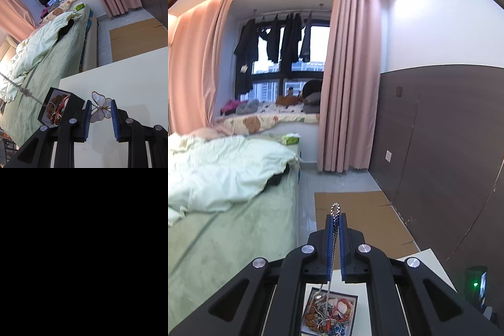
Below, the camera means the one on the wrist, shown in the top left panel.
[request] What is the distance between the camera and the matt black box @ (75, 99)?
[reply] 247 mm
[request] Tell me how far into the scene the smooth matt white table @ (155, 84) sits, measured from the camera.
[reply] 178 mm
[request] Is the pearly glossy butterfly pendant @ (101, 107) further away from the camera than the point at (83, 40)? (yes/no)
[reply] no
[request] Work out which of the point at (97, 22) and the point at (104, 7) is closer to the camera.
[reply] the point at (104, 7)
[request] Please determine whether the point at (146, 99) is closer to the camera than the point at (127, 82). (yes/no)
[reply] yes
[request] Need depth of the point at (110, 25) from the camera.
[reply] 1227 mm
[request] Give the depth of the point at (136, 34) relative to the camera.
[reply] 857 mm
